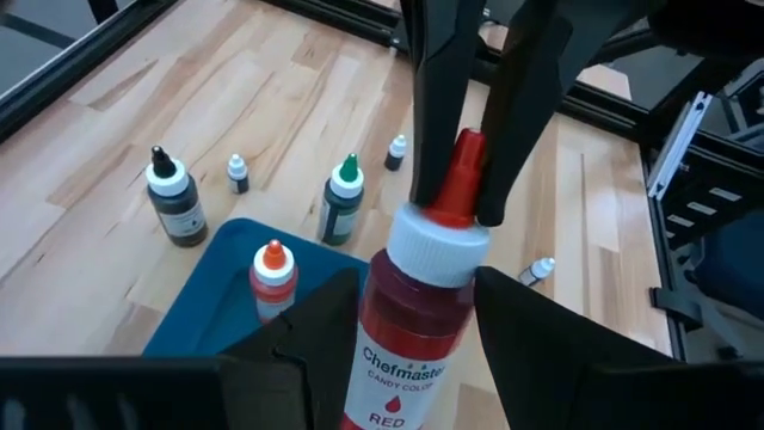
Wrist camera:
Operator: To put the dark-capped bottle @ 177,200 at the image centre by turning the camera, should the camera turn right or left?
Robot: left
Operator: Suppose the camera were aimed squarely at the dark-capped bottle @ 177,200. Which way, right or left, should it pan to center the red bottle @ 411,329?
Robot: right
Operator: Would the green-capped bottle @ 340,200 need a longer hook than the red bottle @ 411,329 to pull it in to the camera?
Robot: yes
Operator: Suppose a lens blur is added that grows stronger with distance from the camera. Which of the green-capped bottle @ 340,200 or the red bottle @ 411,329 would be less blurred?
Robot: the red bottle
